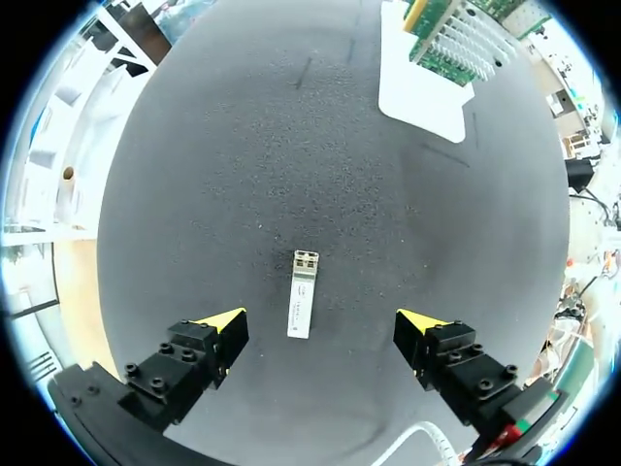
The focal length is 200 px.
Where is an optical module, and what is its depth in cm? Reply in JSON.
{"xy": [301, 307], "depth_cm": 12.4}
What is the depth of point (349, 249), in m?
0.130
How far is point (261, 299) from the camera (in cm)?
12.8
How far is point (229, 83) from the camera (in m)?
0.121
